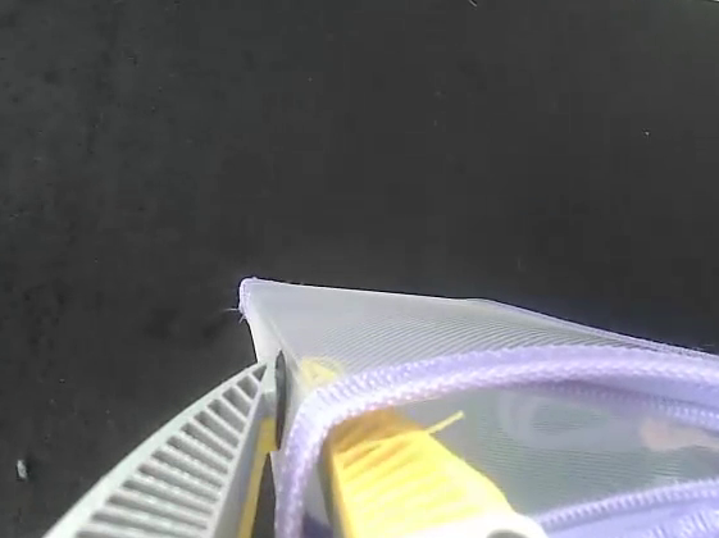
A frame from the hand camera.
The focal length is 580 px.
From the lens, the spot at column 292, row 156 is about 32.6 centimetres away.
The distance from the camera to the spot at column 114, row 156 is 31.7 centimetres.
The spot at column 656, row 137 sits 34.3 centimetres from the camera.
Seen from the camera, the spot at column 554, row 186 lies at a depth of 33.1 centimetres.
